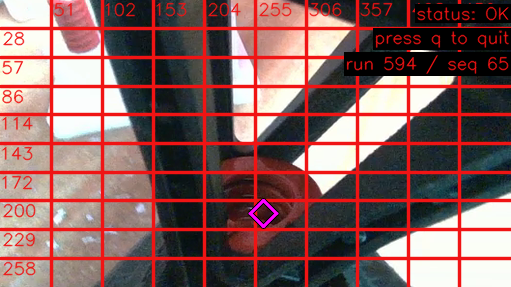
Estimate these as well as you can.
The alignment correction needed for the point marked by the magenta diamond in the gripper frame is 0.2 centimetres right and 1.0 centimetres up.
